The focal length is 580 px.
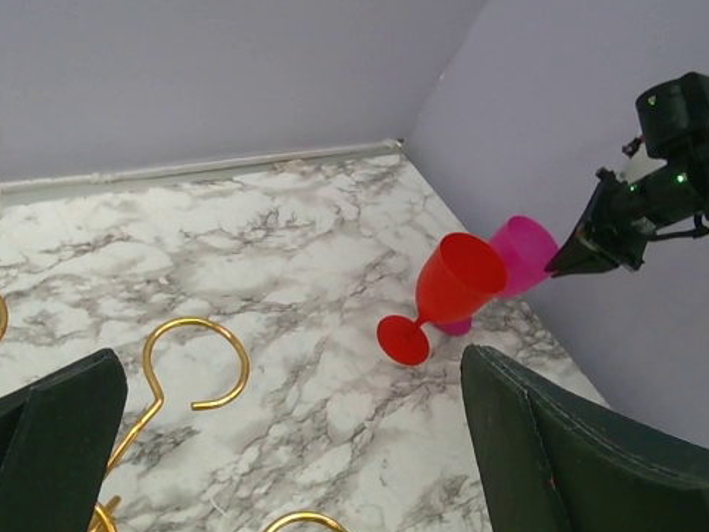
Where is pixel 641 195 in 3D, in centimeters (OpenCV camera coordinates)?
(28.2, -6.9, 58.5)

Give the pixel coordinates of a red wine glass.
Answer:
(460, 280)

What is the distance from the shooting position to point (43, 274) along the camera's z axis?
0.590 m

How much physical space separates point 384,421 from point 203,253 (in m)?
0.295

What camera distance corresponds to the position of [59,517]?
0.345 ft

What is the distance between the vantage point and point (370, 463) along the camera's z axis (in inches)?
24.04

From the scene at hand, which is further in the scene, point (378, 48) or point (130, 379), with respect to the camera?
point (378, 48)

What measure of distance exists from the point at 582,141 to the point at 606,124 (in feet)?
0.125

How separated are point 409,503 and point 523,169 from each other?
1.773ft

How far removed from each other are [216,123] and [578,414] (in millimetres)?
743

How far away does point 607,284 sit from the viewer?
841mm

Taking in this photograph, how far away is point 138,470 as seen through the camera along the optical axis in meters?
0.507

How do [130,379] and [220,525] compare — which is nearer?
[220,525]

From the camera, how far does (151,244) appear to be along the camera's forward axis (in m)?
0.675

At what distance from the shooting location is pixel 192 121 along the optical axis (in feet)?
2.452

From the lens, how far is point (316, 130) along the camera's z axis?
0.908m

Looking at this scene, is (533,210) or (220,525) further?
(533,210)

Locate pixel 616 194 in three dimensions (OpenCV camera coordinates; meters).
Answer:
(0.275, -0.075, 0.625)

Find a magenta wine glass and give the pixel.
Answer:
(525, 250)
